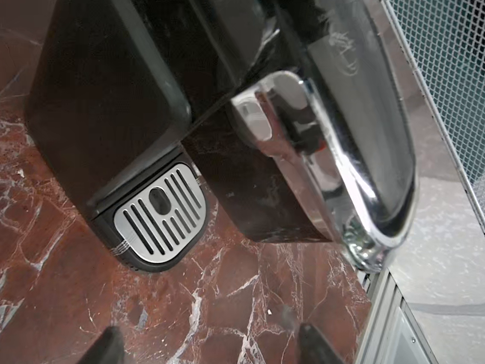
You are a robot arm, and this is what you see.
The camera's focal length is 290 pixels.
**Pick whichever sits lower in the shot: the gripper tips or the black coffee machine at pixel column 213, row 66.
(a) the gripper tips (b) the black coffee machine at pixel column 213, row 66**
(a) the gripper tips

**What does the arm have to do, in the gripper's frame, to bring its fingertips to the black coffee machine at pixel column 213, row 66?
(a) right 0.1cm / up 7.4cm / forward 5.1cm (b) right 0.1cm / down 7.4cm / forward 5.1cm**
(a) right 0.1cm / up 7.4cm / forward 5.1cm

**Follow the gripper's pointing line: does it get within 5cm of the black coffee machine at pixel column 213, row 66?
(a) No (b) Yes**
(a) No

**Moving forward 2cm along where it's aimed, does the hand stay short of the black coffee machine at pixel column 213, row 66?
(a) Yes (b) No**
(a) Yes

